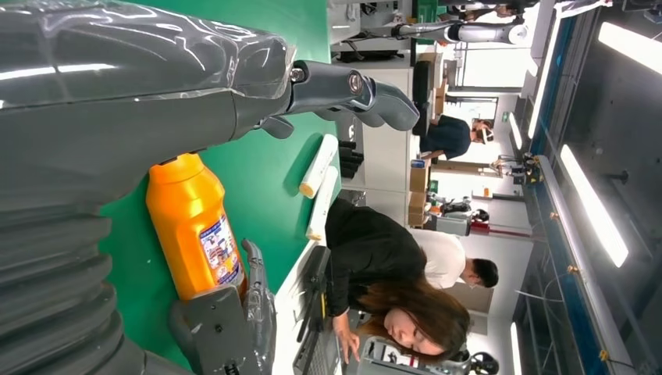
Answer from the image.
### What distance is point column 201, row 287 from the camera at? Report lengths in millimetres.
352 millimetres

